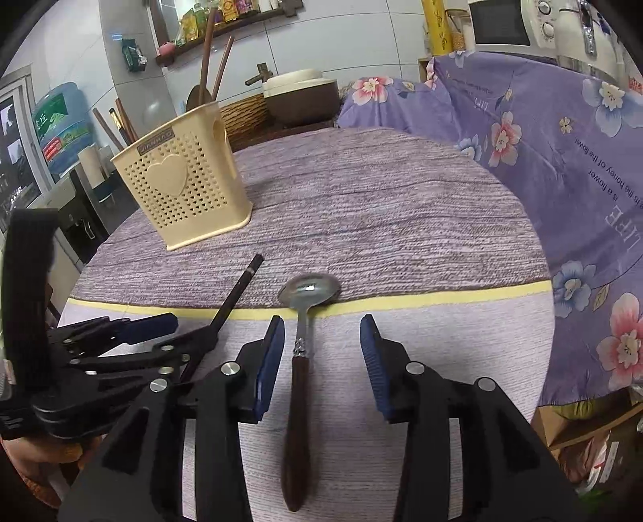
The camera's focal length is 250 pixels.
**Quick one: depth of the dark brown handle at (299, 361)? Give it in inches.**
5.5 inches

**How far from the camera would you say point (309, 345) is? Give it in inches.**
6.2 inches

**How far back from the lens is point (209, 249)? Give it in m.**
0.277 meters

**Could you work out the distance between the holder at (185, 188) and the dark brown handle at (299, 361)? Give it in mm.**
232 millimeters

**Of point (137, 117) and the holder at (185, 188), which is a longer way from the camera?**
Point (137, 117)

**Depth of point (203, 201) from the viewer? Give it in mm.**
266 millimeters

